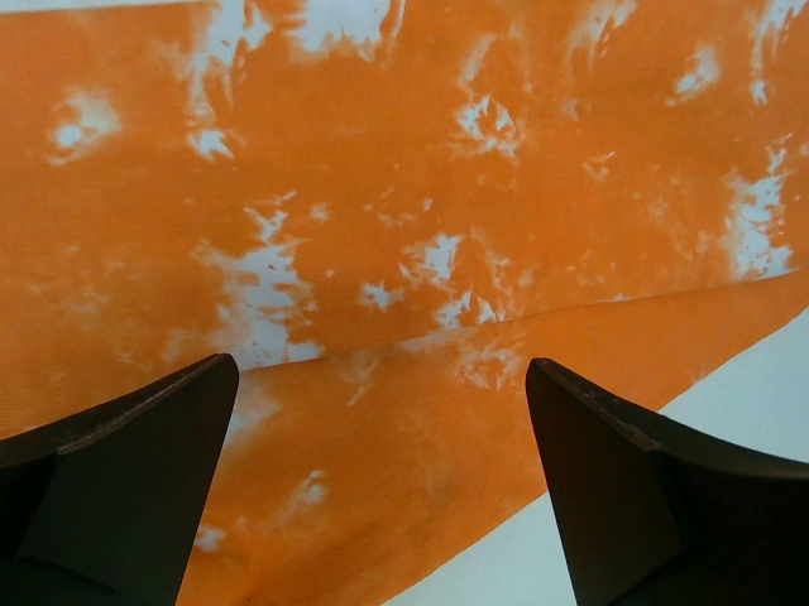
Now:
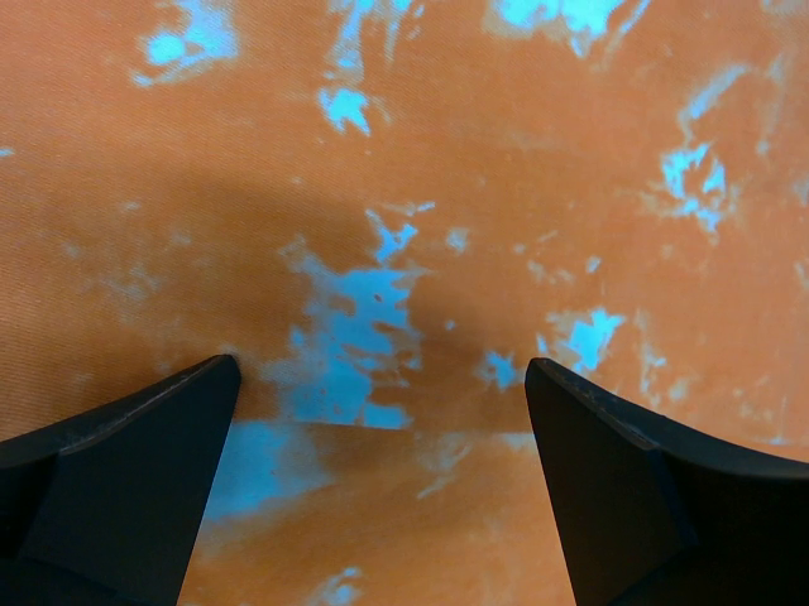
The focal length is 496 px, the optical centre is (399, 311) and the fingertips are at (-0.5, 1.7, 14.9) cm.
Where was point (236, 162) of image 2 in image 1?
[142, 199]
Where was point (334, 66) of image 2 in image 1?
[192, 116]
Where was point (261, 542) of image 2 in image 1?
[241, 466]
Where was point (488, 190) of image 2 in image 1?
[332, 171]
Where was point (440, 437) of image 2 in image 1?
[351, 356]
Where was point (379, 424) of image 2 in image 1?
[301, 357]
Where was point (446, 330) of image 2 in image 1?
[328, 277]
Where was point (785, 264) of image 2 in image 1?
[576, 166]
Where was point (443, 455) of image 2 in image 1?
[358, 369]
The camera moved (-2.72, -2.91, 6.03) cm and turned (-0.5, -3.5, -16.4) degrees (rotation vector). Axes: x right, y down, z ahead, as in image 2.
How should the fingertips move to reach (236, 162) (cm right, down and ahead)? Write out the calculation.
Match in image 1: (142, 199)
Lens distortion: small
With the camera's turn undone = (142, 199) rotated by (0.5, 3.5, 16.4) degrees = (219, 135)
Disparity in y = 135 - 162 = -27 px
Pixels from centre = 135 - 311 = -176 px
Depth = (focal length * move down - pixels from centre * move ahead) / disparity = (496 * (-2.91) - (-176) * 6.03) / (-27) = (-1443.36 - (-1061.28)) / (-27) = -382.08 / (-27) = 14.2 cm
Right of the camera = (x - centre x) * depth / focal length = (236 - 399) * 14.2 / 496 = -4.7 cm
Down from the camera = (y - centre y) * depth / focal length = (162 - 311) * 14.2 / 496 = -4.3 cm
From the fingertips = (right, down, depth) - fingertips = (-4.7, -4.3, 14.2) - (-0.5, 1.7, 14.9) = (-4.2, -6.0, -0.7) cm
Would the fingertips close on that exact spot? no
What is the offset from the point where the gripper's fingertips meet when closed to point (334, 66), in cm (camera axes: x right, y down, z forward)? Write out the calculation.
Match in image 1: (192, 116)
Lens distortion: small
With the camera's turn undone = (192, 116) rotated by (0.5, 3.5, 16.4) degrees = (288, 69)
Disparity in x = 288 - 334 = -46 px
Pixels from centre = 288 - 399 = -111 px
Depth = (focal length * move right - pixels from centre * move ahead) / disparity = (496 * (-2.72) - (-111) * 6.03) / (-46) = (-1349.12 - (-669.33)) / (-46) = -679.79 / (-46) = 14.8 cm
Right of the camera = (x - centre x) * depth / focal length = (334 - 399) * 14.8 / 496 = -1.9 cm
Down from the camera = (y - centre y) * depth / focal length = (66 - 311) * 14.8 / 496 = -7.3 cm
From the fingertips = (right, down, depth) - fingertips = (-1.9, -7.3, 14.8) - (-0.5, 1.7, 14.9) = (-1.4, -9.0, -0.1) cm
Would the fingertips close on that exact spot? no
